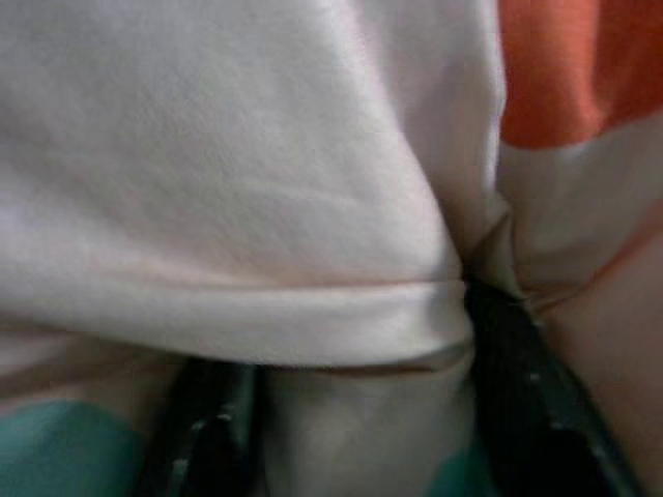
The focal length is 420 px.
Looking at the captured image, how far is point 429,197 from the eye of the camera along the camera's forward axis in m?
0.07

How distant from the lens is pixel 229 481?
0.215 ft

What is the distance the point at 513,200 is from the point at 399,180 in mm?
24

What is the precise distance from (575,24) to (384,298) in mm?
50

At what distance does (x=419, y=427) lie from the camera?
7.1 cm

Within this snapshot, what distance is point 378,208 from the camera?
0.06m

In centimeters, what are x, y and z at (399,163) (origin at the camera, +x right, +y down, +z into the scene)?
(1.0, -1.3, 6.3)

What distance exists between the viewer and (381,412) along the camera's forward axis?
0.228 feet

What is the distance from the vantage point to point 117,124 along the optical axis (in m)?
0.06

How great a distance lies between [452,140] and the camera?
0.224ft

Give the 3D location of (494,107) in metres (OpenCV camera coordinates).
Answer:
(0.024, -0.021, 0.062)

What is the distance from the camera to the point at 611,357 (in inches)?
2.86

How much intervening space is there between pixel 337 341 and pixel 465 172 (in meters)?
0.04

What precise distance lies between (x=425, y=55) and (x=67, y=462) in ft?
0.27

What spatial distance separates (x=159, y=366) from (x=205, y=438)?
0.68 inches

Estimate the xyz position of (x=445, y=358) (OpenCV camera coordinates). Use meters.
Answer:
(0.019, 0.019, 0.073)

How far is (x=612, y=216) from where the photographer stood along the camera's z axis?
0.07 metres

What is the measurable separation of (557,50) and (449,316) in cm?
4.5
